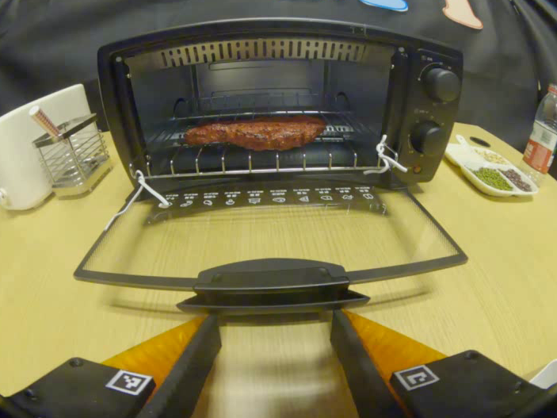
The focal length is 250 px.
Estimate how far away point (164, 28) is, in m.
0.151
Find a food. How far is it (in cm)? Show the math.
Location: (256, 132)
Edges: (184, 136), (321, 133)
Size in pixels = √((321 − 184)² + (136 − 133)²) = 137 px
Real size ≈ 13.3 cm
Depth = focal length × real size ÷ size in pixels = 250 × 13.3 ÷ 137 = 24.3 cm
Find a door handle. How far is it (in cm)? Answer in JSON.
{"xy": [272, 282], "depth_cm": 13.8}
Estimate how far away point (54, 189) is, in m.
0.303
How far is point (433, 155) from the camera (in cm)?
24.2
